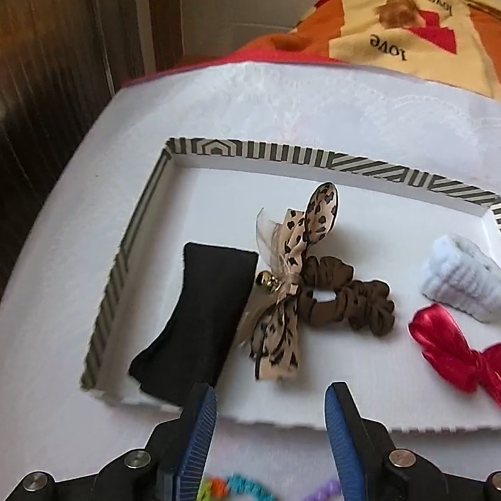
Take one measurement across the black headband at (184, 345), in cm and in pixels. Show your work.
Physical span ≈ 10.3 cm
Edges: (162, 400), (225, 247)
Span in pixels = √((225 - 162)² + (400 - 247)²) = 165 px
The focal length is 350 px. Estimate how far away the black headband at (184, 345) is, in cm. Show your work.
Distance = focal length · physical span / span in pixels = 350 · 10.3 / 165 = 21.8 cm
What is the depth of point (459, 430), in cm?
19.6
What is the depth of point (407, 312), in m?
0.255
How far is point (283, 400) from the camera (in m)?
0.217
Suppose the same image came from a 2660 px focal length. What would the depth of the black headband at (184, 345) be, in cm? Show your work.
Distance = focal length · physical span / span in pixels = 2660 · 10.3 / 165 = 166.0 cm
